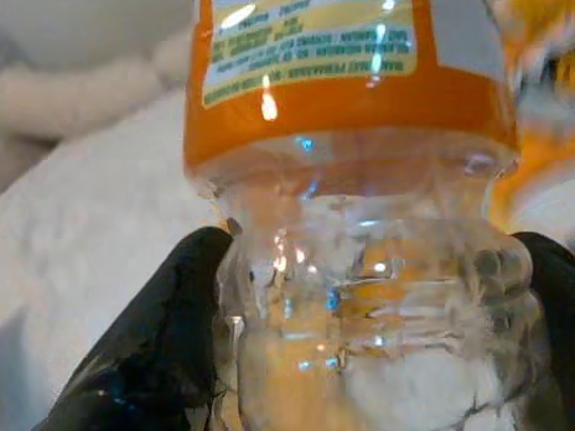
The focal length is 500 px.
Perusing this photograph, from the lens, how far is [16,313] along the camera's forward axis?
0.644m

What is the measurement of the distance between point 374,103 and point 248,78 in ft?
0.059

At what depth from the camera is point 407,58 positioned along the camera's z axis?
0.211 ft

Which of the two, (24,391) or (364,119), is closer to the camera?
(364,119)

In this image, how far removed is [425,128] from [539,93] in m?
0.403

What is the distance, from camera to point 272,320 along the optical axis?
3.08 inches

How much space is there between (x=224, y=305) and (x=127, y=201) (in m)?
0.732

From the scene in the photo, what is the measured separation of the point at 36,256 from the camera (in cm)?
77.7

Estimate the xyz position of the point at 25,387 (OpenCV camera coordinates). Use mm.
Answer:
(-250, 164, 501)

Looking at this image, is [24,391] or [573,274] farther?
[24,391]

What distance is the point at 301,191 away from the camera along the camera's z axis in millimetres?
73

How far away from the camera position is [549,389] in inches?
2.74

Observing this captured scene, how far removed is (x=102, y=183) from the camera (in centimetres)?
90.5

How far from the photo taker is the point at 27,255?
0.796 meters

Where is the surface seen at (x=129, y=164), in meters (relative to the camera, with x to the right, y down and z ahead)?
(-0.280, -0.091, 0.918)

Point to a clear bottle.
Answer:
(352, 170)

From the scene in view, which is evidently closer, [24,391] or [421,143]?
[421,143]
